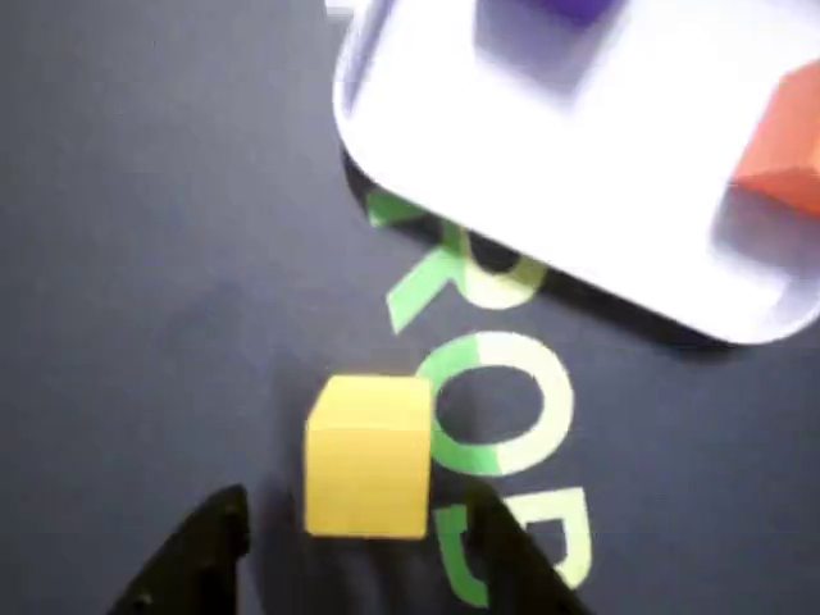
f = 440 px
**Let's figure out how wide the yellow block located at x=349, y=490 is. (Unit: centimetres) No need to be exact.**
The breadth of the yellow block located at x=349, y=490 is about 3 cm.

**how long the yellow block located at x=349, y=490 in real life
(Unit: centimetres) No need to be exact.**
The true length of the yellow block located at x=349, y=490, not its pixel size, is 4 cm.

